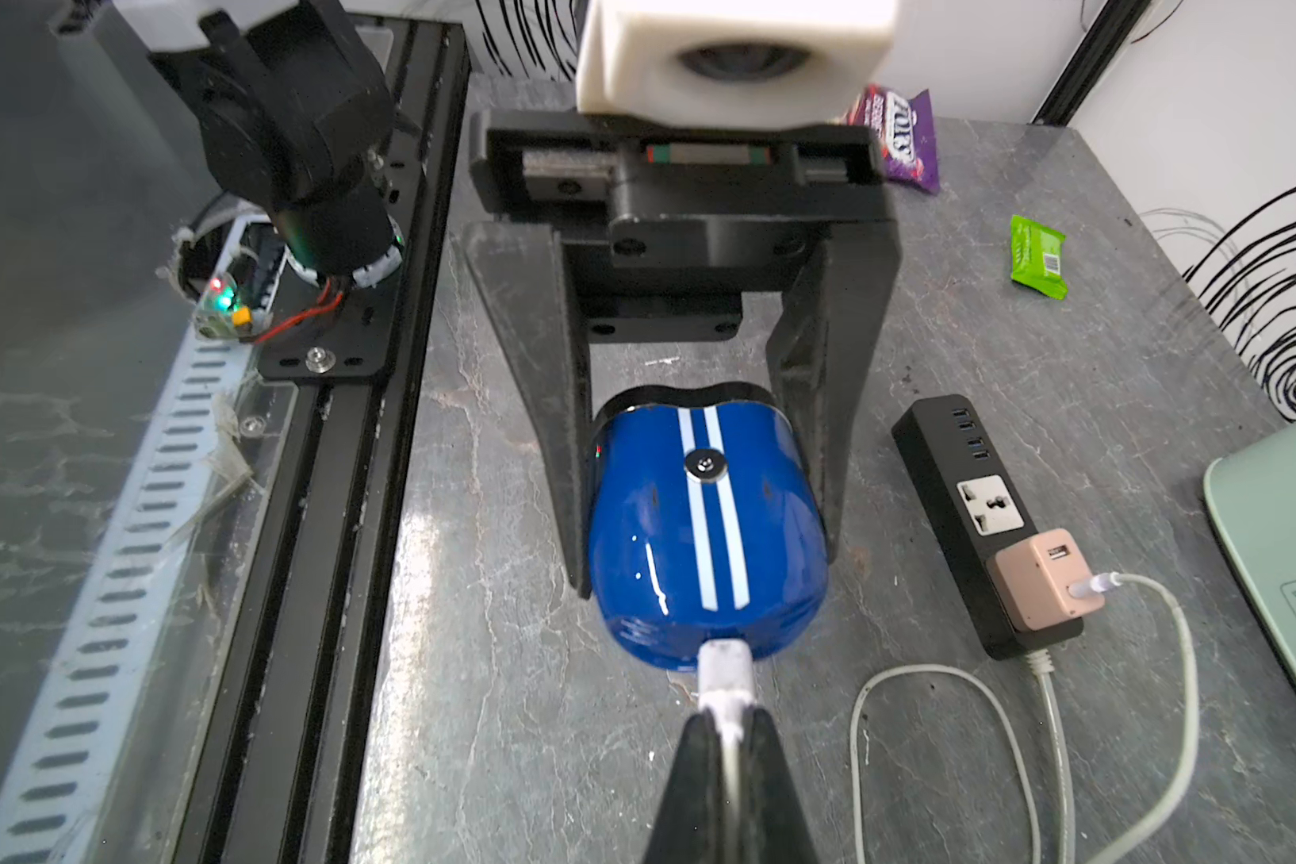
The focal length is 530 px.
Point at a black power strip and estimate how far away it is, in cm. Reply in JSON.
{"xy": [969, 497], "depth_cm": 34.0}
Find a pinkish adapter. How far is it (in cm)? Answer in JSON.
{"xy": [1038, 580], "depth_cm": 27.6}
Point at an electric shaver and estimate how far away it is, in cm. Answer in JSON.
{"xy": [705, 528], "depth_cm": 11.3}
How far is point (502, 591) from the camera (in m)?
0.29
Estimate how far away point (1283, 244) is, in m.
0.49
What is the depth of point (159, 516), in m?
0.28
